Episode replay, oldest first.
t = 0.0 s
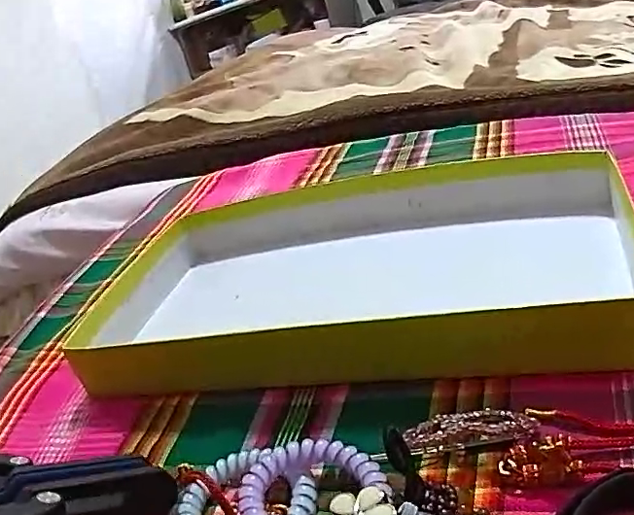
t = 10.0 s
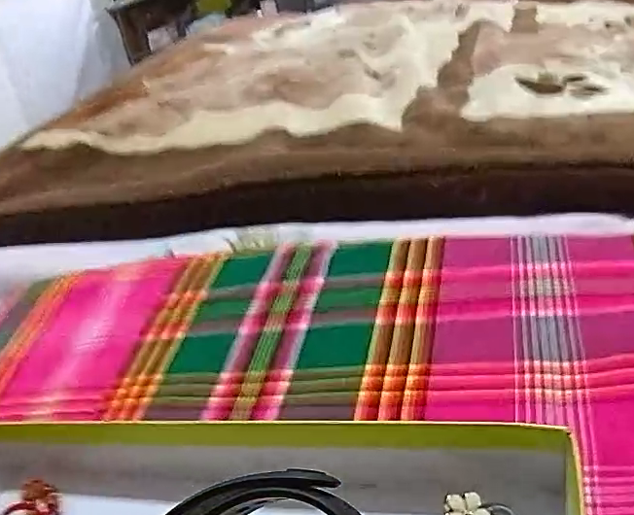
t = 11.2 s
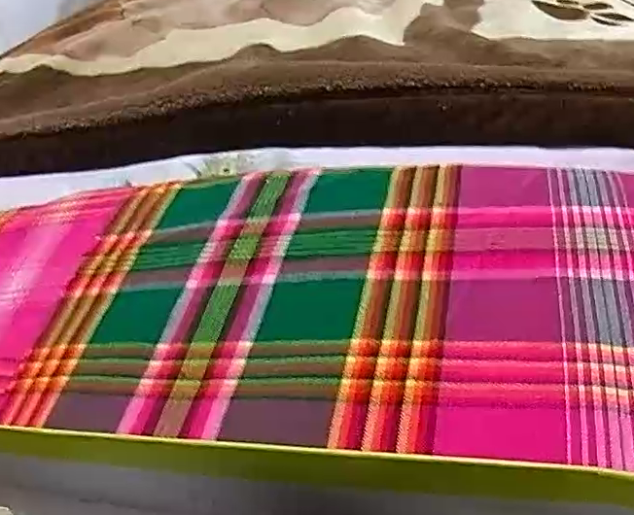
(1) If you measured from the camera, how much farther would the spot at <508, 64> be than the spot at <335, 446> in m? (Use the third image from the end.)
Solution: 0.792 m
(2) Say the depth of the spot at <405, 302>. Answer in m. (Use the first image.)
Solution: 0.284 m
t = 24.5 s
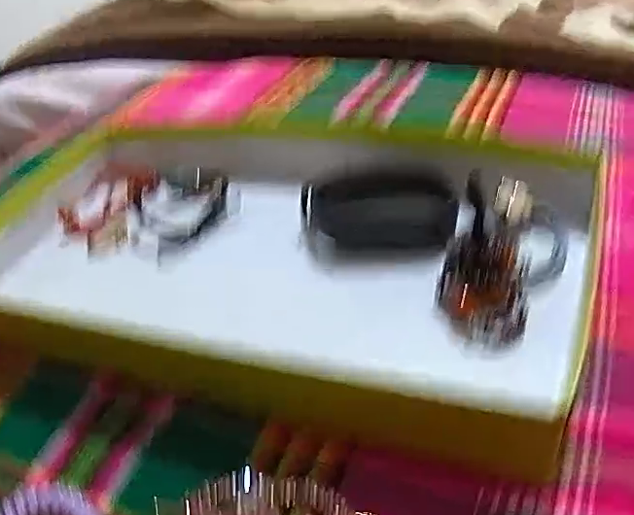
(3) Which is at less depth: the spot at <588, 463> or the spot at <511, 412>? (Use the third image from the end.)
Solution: The spot at <588, 463>
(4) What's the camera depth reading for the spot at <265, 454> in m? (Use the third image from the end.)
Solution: 0.219 m
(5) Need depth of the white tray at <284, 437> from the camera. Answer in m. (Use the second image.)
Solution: 0.214 m
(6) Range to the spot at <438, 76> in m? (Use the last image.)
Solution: 0.414 m
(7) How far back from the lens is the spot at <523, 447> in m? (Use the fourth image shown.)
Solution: 0.142 m
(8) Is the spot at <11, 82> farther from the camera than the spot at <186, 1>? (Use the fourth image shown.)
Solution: No
